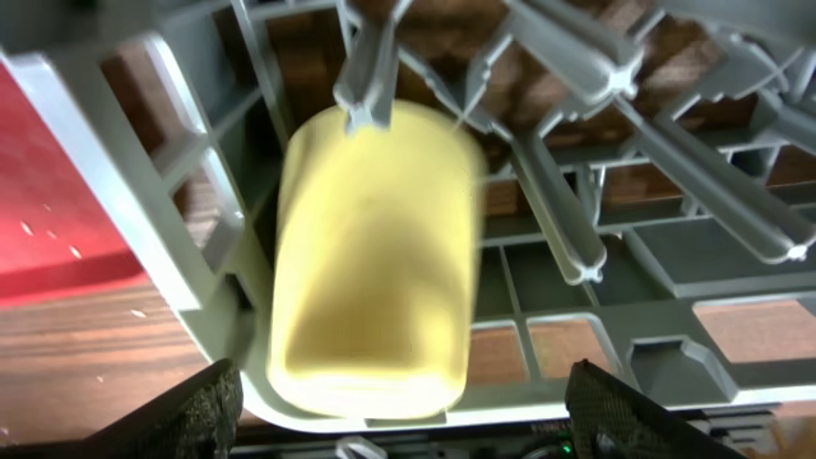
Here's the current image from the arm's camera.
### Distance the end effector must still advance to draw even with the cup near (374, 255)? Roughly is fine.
3 cm.

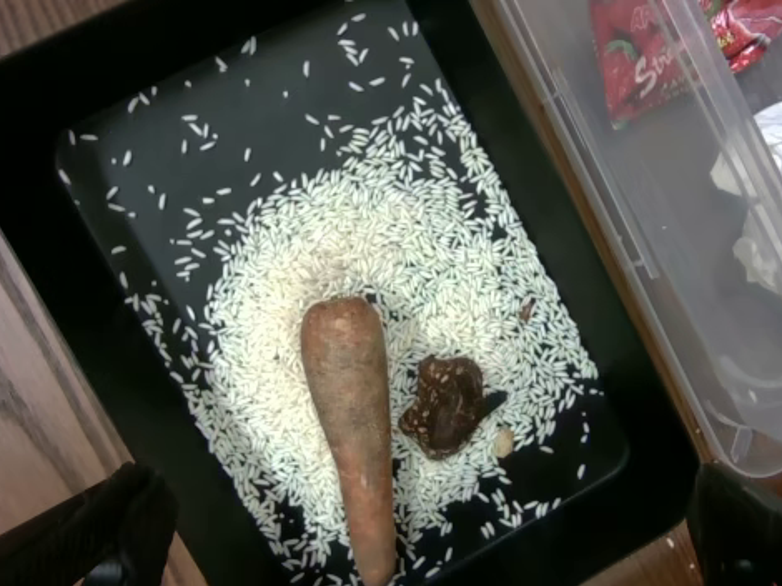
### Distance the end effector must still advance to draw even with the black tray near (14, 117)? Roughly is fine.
14 cm.

